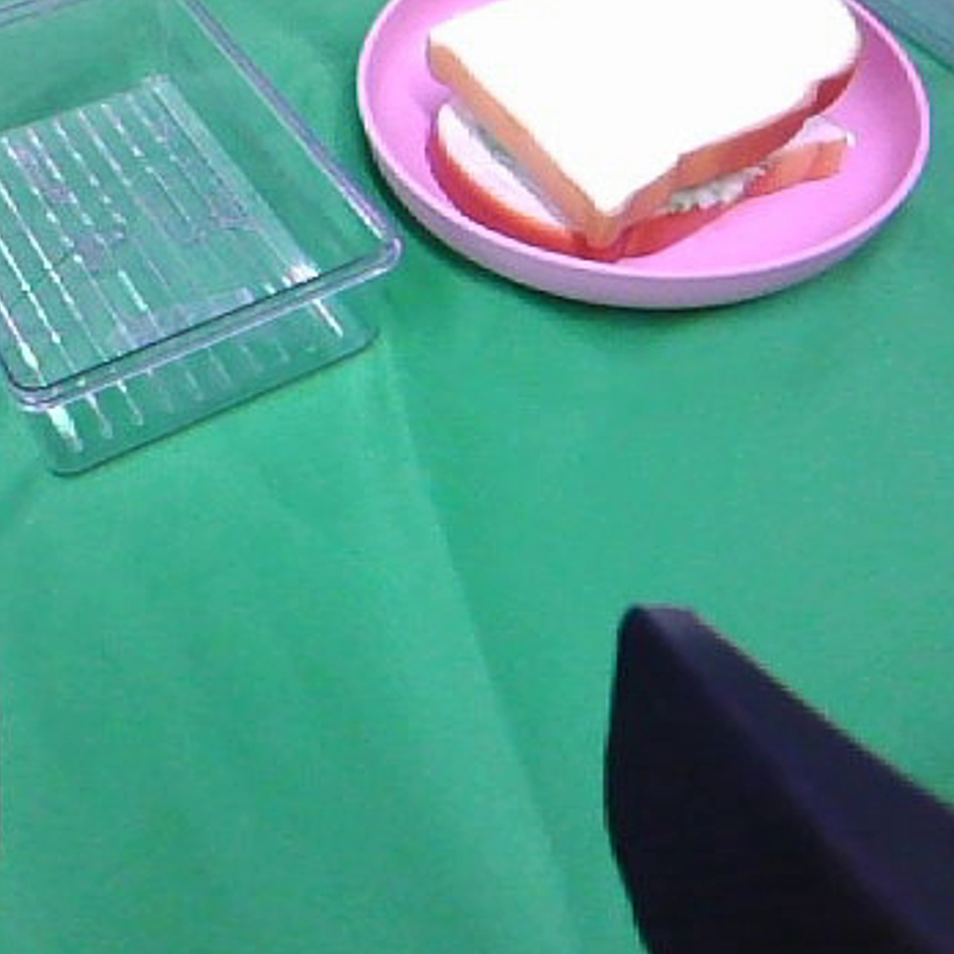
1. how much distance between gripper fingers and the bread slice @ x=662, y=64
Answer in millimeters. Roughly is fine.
418 mm
